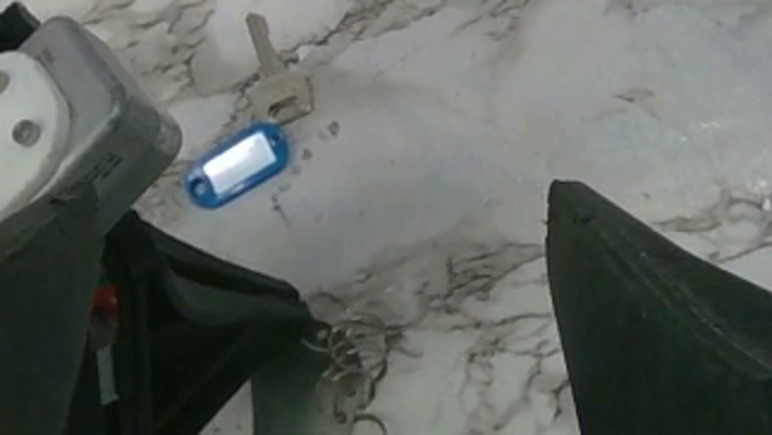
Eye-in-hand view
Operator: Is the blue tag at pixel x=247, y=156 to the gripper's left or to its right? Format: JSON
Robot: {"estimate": "left"}
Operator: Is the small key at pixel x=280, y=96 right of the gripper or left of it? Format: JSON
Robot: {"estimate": "left"}
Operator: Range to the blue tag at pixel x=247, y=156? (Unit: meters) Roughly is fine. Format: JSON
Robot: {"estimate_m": 0.39}
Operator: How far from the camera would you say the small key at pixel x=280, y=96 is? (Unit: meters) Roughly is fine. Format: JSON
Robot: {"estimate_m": 0.40}
